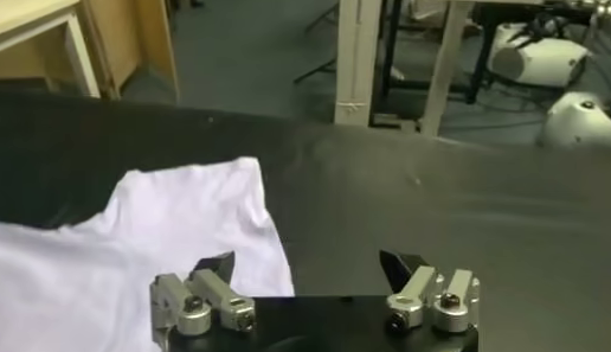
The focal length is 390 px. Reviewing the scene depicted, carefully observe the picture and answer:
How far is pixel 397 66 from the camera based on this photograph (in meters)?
2.671

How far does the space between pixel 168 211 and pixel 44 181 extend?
16.2 cm

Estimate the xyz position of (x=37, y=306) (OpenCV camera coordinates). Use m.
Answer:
(-0.214, 0.104, 0.302)

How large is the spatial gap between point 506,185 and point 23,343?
0.476 m

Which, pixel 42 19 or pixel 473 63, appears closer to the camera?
pixel 42 19

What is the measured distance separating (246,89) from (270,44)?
2.605 feet

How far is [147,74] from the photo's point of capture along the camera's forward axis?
2.443 m

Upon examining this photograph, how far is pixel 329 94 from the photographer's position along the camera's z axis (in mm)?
2366

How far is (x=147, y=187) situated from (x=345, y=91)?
927mm

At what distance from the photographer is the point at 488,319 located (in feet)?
1.035

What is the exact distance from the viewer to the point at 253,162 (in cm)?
45.7

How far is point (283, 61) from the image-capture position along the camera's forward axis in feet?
9.059

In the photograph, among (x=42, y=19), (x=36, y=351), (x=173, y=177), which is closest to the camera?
(x=36, y=351)

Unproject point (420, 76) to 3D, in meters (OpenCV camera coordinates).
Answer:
(0.751, -0.650, 2.559)

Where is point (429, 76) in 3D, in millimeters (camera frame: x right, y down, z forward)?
(804, -649, 2558)

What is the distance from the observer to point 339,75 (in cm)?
122.1

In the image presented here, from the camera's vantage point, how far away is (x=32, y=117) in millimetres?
531

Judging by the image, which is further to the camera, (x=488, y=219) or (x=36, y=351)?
(x=488, y=219)

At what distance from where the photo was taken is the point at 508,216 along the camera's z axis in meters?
0.405

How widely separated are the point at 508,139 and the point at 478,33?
1.578 metres

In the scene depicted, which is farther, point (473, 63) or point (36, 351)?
point (473, 63)

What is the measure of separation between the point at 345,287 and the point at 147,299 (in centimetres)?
16.4

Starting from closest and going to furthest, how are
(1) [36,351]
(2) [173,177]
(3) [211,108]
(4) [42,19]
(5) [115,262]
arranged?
1. (1) [36,351]
2. (5) [115,262]
3. (2) [173,177]
4. (4) [42,19]
5. (3) [211,108]
